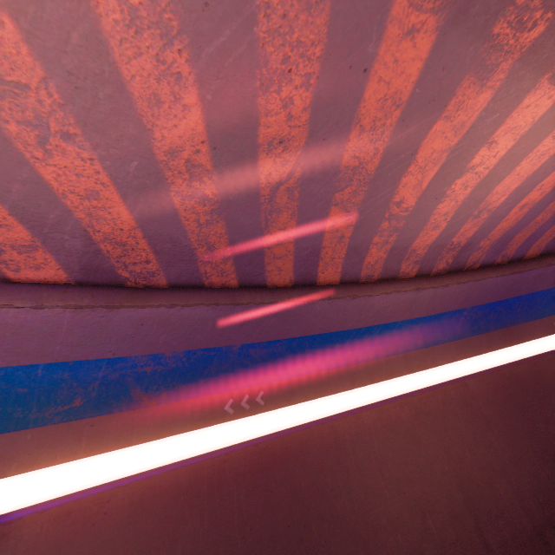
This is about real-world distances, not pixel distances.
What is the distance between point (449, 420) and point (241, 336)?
31.5 ft

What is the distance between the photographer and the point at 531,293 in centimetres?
1310

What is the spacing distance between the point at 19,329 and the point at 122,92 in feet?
15.9

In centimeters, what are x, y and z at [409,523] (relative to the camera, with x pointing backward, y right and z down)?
(-912, 434, 808)

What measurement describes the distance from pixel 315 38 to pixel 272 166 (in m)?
1.97

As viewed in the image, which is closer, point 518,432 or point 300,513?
point 300,513

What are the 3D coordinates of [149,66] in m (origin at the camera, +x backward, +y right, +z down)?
(-3.34, -1.54, -2.54)

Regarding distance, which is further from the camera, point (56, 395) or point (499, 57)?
point (56, 395)

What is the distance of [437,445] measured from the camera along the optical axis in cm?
1071

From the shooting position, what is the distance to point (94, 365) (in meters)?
6.56

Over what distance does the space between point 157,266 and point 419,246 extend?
26.4ft

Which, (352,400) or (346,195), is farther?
(352,400)

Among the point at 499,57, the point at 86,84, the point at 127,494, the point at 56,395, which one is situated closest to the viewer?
the point at 86,84

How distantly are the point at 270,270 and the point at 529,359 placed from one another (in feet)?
46.3

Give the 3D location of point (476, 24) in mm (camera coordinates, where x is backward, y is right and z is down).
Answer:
(-3713, 2663, -3382)

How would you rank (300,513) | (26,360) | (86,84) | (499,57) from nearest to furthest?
(86,84)
(499,57)
(26,360)
(300,513)

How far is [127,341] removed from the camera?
662 cm

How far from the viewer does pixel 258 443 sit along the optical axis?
8734 millimetres

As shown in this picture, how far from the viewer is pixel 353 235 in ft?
25.1

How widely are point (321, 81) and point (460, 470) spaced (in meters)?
13.5

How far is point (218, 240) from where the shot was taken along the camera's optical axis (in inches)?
248

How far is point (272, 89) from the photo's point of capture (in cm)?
391

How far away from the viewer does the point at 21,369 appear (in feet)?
19.1
